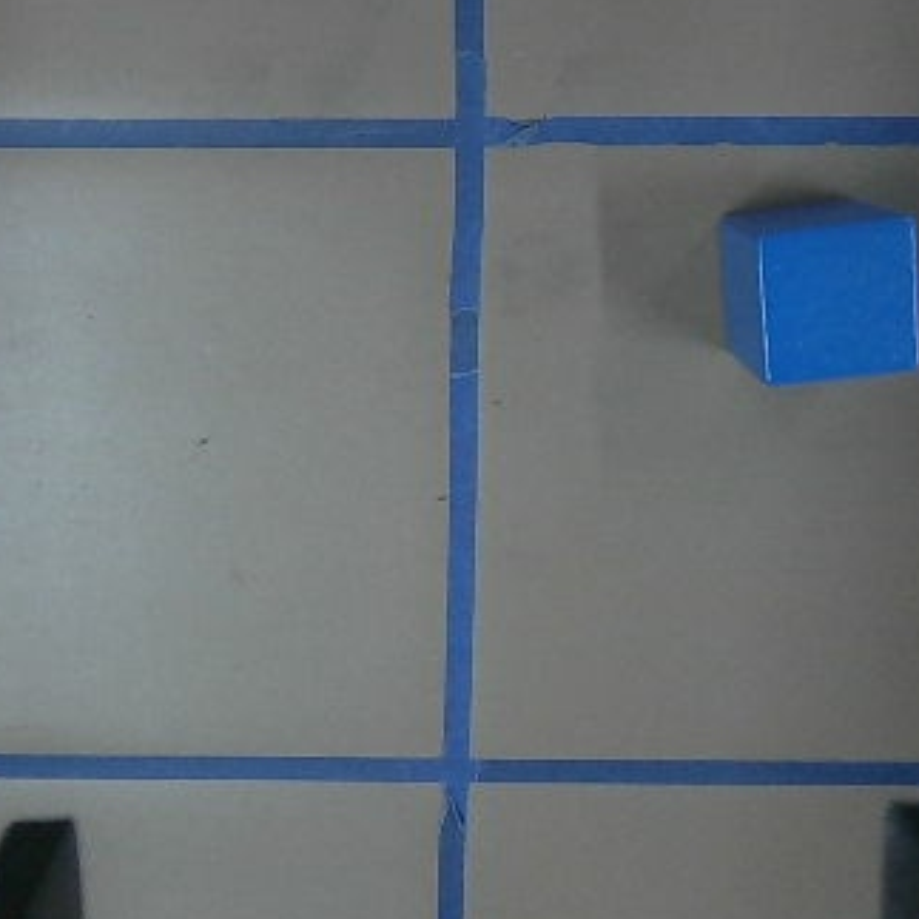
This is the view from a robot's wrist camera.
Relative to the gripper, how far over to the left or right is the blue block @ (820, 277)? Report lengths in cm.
13 cm to the right
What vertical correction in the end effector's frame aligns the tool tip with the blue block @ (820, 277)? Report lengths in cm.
6 cm up
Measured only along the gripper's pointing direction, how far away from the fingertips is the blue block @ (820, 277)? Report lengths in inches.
around 10 in
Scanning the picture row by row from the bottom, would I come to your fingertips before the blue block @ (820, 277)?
yes
